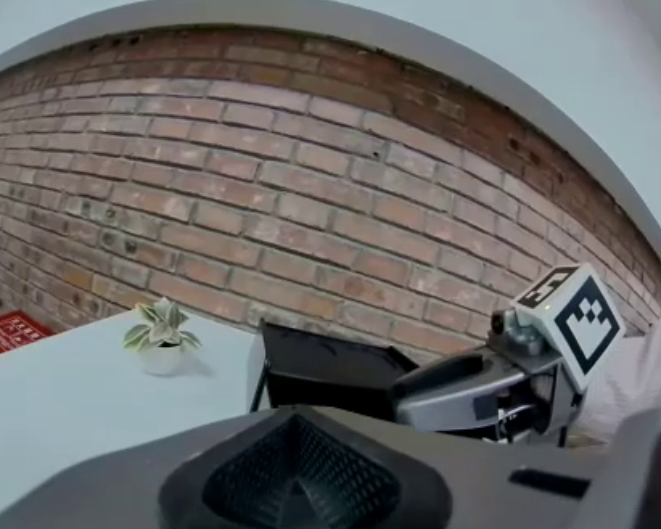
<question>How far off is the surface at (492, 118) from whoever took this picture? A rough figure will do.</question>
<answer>around 53 centimetres</answer>
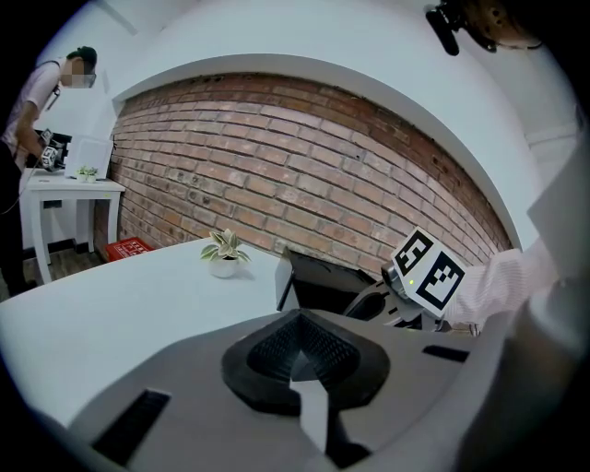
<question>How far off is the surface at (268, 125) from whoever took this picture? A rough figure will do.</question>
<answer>around 43 centimetres</answer>
